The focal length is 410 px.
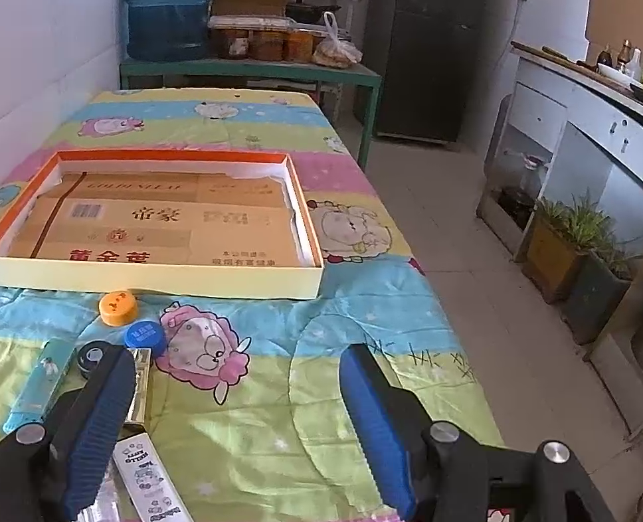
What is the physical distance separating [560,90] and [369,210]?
1.140 meters

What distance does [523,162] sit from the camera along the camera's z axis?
1.509 meters

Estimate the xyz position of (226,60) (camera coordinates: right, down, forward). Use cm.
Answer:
(-27.2, -61.4, 111.4)

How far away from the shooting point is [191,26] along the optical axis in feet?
3.439

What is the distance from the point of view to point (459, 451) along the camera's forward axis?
75mm

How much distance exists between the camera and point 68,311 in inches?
10.74

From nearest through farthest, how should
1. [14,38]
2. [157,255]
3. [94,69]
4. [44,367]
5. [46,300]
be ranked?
[44,367] → [46,300] → [157,255] → [14,38] → [94,69]

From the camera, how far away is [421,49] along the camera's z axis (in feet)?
6.606

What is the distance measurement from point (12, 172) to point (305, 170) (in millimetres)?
418

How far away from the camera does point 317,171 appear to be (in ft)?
1.813

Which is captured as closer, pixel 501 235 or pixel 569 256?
pixel 569 256

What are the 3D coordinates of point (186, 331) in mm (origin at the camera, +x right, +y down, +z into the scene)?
(-99, 53, 287)

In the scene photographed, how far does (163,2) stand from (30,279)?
1.077 metres

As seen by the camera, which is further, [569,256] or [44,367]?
[569,256]

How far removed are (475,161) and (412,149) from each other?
0.428 m

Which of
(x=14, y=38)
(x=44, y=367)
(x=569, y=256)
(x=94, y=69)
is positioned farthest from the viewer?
(x=569, y=256)

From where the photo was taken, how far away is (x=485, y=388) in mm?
972

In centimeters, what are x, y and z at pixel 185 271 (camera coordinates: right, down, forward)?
(-10.3, 0.9, 30.0)

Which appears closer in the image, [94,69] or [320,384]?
[320,384]

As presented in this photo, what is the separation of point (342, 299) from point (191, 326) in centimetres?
13.0

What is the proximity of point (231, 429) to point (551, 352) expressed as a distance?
1182 mm

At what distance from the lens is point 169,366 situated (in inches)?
10.27

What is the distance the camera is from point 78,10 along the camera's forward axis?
24.31 inches
